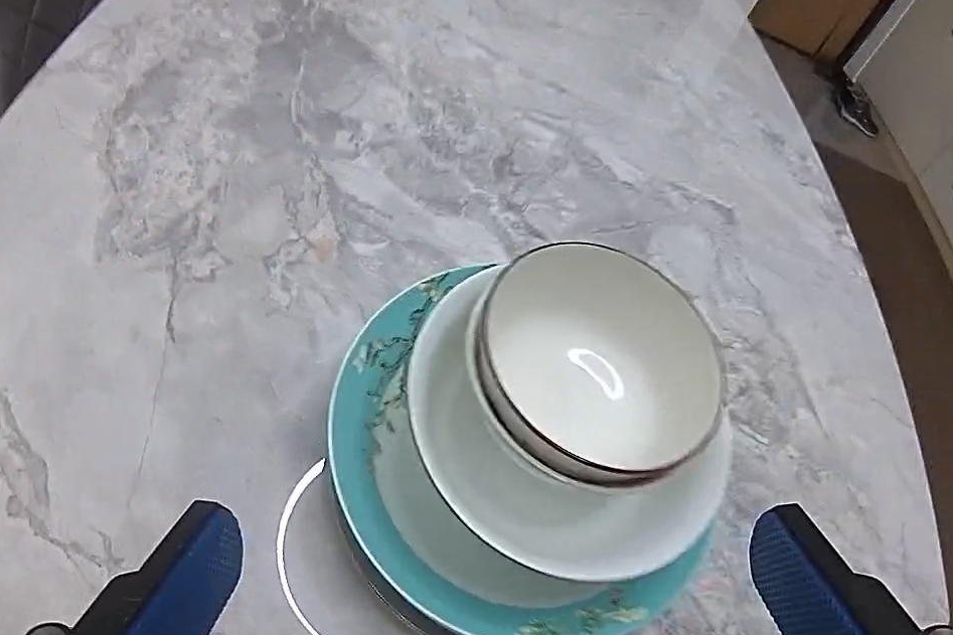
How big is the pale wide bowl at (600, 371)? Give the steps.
Real size: about 11.3 cm
Opposite edges: (523, 255), (668, 472)
Size in pixels = sqrt((668 - 523)^2 + (472 - 255)^2) = 261 px
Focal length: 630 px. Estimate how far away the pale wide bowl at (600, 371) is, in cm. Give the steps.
Distance = focal length * real size / size in pixels = 630 * 11.3 / 261 = 27.3 cm
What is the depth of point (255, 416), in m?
0.309
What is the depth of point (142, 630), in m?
0.077
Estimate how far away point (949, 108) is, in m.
2.302
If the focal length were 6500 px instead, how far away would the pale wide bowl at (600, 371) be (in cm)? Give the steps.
Distance = focal length * real size / size in pixels = 6500 * 11.3 / 261 = 281.4 cm
